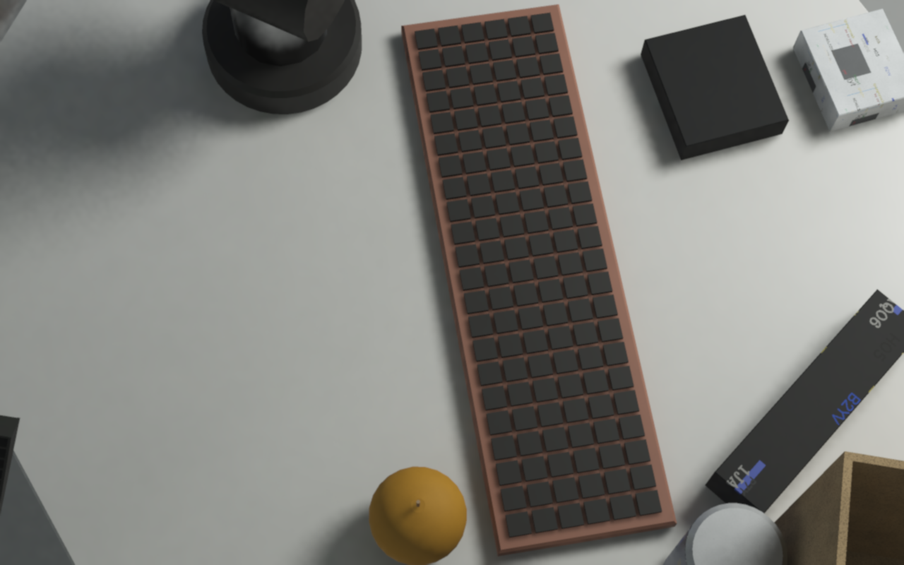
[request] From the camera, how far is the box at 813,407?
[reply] 1126 millimetres
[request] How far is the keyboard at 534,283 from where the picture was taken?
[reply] 1179 millimetres
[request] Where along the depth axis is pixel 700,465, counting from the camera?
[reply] 1149 millimetres
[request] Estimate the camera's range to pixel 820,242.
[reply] 1216 millimetres
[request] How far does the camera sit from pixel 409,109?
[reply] 1249 millimetres
